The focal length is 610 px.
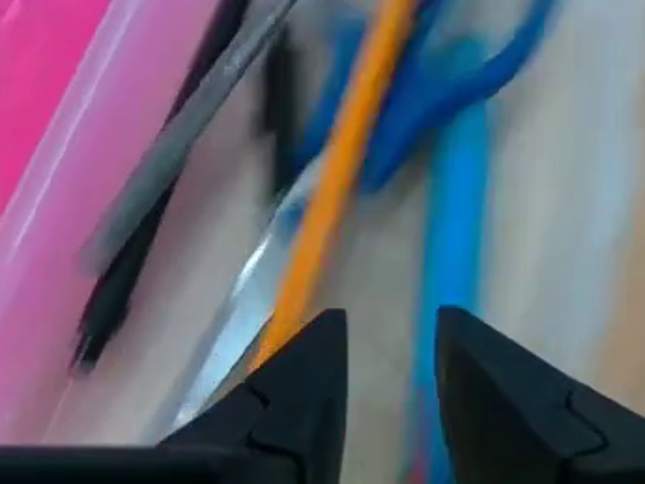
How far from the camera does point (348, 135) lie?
149 millimetres

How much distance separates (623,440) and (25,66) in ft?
0.704

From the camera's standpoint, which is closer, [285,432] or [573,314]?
[285,432]

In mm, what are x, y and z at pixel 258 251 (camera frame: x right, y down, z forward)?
(-16, 2, 157)

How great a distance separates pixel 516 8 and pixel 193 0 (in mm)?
91

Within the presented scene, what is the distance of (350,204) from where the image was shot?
0.158 m

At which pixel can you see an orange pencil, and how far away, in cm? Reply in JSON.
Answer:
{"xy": [344, 170], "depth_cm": 14.7}

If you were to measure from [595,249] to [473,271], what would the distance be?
37 millimetres

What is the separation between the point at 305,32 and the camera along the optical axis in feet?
0.575

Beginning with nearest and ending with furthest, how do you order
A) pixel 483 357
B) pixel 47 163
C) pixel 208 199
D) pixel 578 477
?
pixel 578 477 → pixel 483 357 → pixel 47 163 → pixel 208 199

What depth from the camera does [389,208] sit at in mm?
163

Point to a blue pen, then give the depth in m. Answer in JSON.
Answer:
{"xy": [449, 281], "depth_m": 0.143}

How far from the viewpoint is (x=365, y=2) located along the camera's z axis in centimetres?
17.1

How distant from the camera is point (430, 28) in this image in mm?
159

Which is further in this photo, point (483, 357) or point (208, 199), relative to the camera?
point (208, 199)

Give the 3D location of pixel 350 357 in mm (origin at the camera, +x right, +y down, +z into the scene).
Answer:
(7, 29, 151)

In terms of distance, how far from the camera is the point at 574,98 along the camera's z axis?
0.172 meters

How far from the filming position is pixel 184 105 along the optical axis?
17.5cm

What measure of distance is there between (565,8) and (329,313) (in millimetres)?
138
